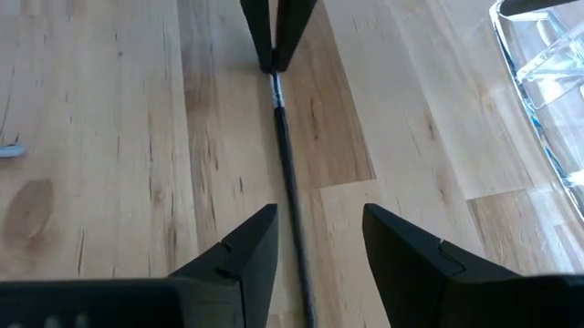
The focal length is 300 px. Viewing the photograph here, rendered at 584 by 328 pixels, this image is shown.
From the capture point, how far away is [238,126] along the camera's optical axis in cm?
14.8

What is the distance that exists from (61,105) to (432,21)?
21.8cm

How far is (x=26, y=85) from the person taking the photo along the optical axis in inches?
5.53

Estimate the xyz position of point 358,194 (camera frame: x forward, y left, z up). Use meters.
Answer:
(0.144, -0.030, -0.015)

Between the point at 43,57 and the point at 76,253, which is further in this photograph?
the point at 43,57

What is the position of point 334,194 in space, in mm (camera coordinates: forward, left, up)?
(142, -18, -15)

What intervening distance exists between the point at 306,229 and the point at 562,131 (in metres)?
0.167

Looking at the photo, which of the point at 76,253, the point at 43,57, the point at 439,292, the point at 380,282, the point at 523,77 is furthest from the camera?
the point at 523,77

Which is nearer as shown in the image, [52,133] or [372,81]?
[52,133]

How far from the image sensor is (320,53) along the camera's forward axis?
0.563 feet

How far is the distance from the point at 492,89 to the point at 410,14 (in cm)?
7.1

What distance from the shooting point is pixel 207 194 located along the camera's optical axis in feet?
0.440

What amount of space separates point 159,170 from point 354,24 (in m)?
0.142

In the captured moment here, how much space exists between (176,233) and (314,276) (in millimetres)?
62

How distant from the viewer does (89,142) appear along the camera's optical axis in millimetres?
135

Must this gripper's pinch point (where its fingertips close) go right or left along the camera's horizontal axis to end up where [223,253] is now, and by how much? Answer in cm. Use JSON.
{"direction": "left", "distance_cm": 2.7}

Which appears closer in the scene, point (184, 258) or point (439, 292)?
point (439, 292)

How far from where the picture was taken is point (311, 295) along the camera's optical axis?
0.409 feet

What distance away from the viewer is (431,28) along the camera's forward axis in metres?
0.191

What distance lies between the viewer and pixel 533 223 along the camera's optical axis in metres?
0.151

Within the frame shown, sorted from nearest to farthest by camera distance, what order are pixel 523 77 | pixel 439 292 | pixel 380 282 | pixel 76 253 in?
pixel 439 292 < pixel 380 282 < pixel 76 253 < pixel 523 77

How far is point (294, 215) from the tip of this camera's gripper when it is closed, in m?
0.030

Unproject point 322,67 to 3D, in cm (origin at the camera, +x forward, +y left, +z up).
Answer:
(16.8, -1.5, 5.5)

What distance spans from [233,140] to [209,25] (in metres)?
0.074

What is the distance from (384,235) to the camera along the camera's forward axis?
0.283 feet

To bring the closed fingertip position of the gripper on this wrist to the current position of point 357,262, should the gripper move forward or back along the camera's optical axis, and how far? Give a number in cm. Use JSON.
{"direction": "forward", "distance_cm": 2.3}

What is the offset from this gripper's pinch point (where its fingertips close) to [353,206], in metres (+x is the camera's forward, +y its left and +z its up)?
(0.032, -0.017, -0.002)
